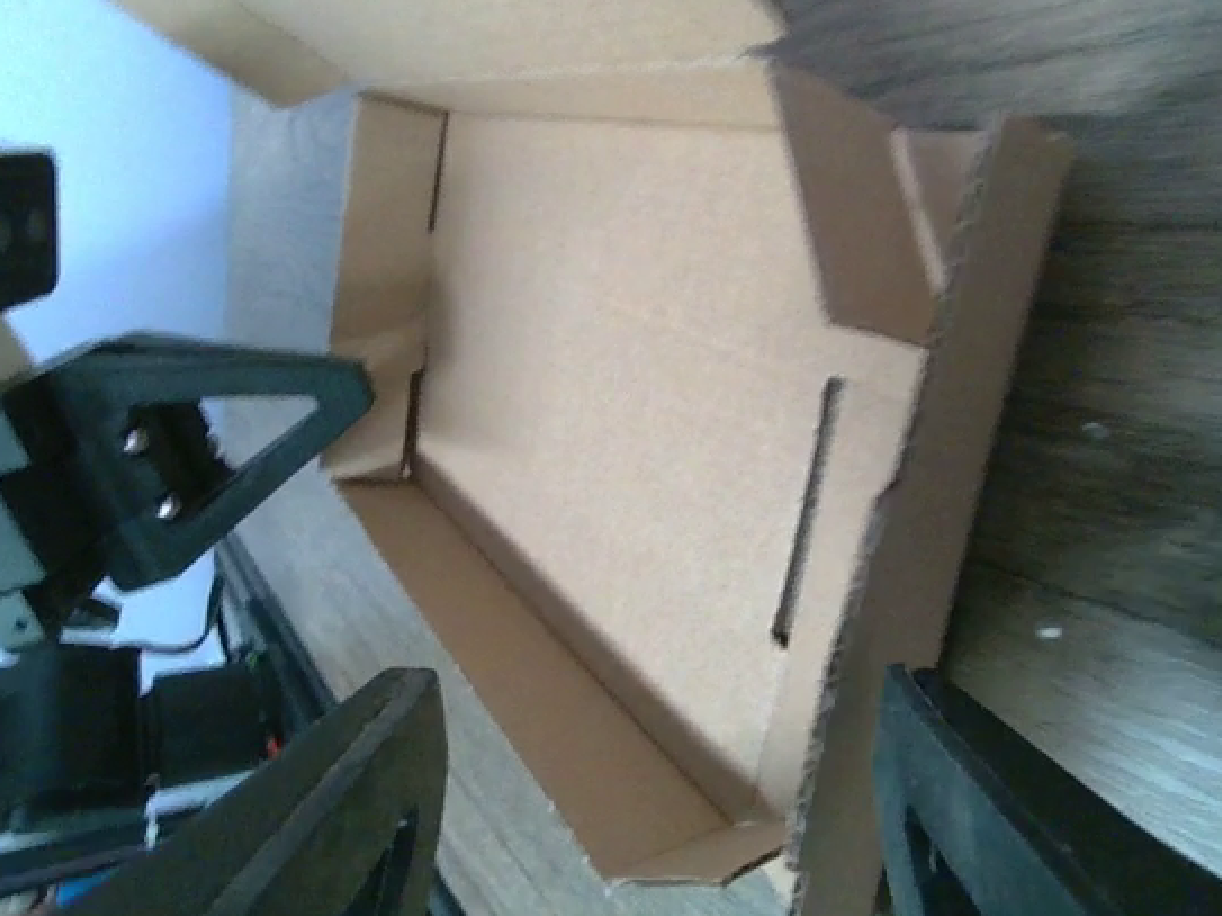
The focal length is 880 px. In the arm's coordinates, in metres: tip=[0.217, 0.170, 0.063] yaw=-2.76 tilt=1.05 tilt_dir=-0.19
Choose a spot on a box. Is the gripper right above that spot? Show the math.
Box: at (683, 316)
Spot straight below the gripper: (975, 651)
Offset right in the image ≈ -0.068 m
Offset up in the image ≈ 0.056 m
Image right, in the arm's axes = (cos(yaw), sin(yaw)) = (cos(-2.76), sin(-2.76)) = (-0.928, -0.372)
Image up, in the arm's axes = (-sin(yaw), cos(yaw)) = (0.372, -0.928)
Move = offset right · image right + offset up · image up = -0.068 · (-0.928, -0.372) + 0.056 · (0.372, -0.928) = (0.084, -0.027) m
Goal = tip + move = (0.217, 0.170) + (0.084, -0.027) = (0.301, 0.143) m
Length of the move = √(0.084² + (-0.027)²) = 0.088 m
Lined up (within 0.02 m)? 0.088 ≥ 0.02, so no
